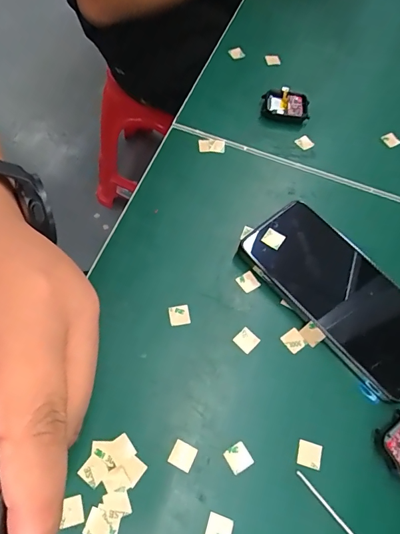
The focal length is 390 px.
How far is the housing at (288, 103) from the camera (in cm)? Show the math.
Endpoints: (261, 105), (308, 105)
Physical size ≈ 4.9 cm
Size in the image = 308 − 261 = 47 px
Depth = focal length × physical size ÷ size in the image = 390 × 4.9 ÷ 47 = 40.7 cm
